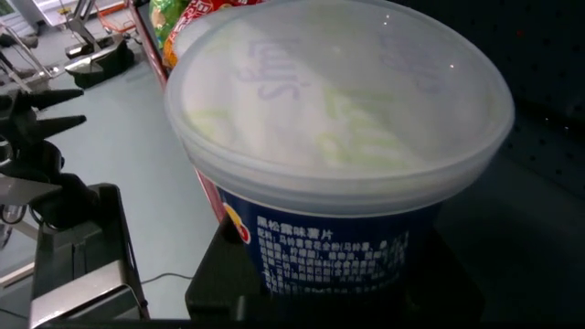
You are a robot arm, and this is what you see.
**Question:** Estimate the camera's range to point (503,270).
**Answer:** approximately 25.9 cm

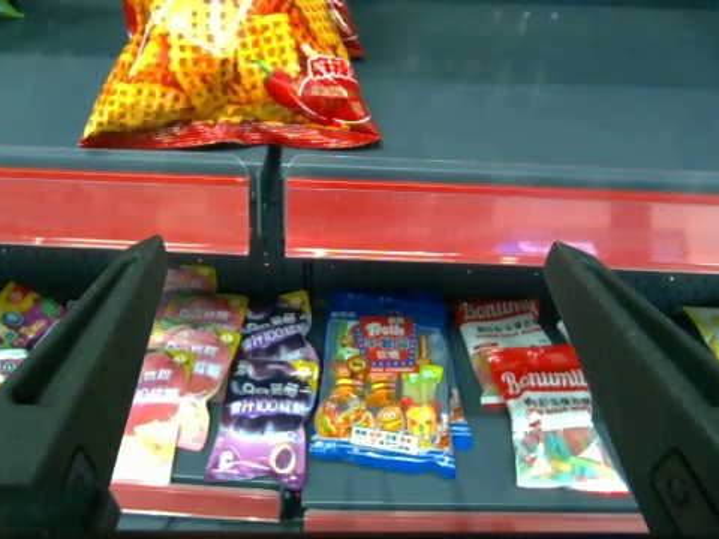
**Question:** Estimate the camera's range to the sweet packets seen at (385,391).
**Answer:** approximately 56.2 cm

